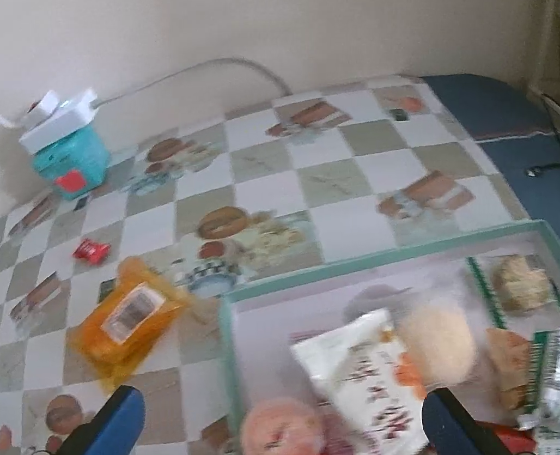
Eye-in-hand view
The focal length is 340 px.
Along the camera's viewing axis, the small red candy at <91, 251> is 31.7 centimetres out.
Along the camera's viewing axis, the surface at <66, 46> is 31.7 centimetres out.
Along the camera's viewing axis, the orange packet at <127, 320> is 23.1 centimetres out.
Along the camera's viewing axis, the surface at <249, 177> is 35.9 centimetres out.
Along the camera's viewing axis, the checkered worktop at <274, 211> is 32.2 centimetres out.
Along the camera's viewing axis, the surface at <180, 338> is 25.7 centimetres out.
The actual distance between the orange packet at <127, 320> and the surface at <388, 147> is close to 31.3 centimetres.
The distance from the camera to the surface at <334, 65> is 43.8 centimetres.
